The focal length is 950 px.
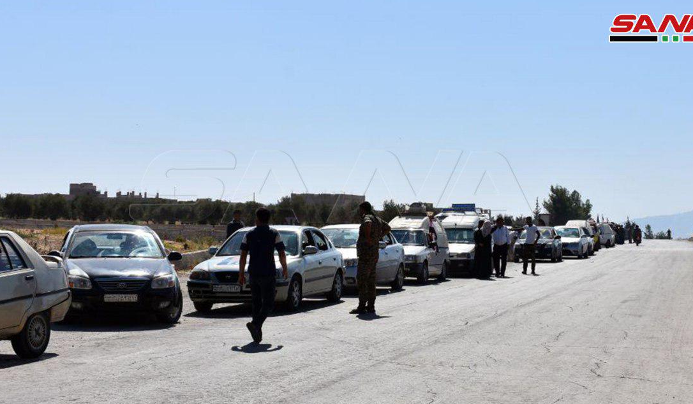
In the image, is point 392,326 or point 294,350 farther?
point 392,326

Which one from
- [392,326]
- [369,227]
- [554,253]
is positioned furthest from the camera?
[554,253]

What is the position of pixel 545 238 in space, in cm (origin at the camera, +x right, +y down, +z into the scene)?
(910, 168, 4364)

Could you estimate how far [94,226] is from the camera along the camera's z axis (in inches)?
634

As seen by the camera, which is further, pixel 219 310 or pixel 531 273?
pixel 531 273

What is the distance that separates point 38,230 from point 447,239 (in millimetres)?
33869

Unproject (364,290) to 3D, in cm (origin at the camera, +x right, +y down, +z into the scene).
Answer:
(32, 157, 1685)

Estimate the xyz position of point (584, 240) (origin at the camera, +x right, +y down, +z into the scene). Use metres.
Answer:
(12.48, 2.03, 50.09)

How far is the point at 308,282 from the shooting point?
17870 mm

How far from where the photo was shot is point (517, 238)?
43.1 metres

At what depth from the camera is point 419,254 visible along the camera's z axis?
26.4 metres

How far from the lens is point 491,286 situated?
2535 cm

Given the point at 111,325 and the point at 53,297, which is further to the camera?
the point at 111,325

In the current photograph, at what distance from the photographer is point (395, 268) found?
23.4m

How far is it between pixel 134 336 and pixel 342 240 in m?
10.9

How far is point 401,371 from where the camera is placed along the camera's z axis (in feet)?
32.6

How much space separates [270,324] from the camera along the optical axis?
1474 cm

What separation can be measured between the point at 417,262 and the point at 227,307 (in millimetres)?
8864

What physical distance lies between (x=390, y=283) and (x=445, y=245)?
5559 millimetres

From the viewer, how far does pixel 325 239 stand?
19584 millimetres

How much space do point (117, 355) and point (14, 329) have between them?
122cm

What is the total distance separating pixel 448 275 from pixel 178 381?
2355 centimetres

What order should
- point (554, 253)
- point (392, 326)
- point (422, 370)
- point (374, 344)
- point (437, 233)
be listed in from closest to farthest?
point (422, 370) < point (374, 344) < point (392, 326) < point (437, 233) < point (554, 253)
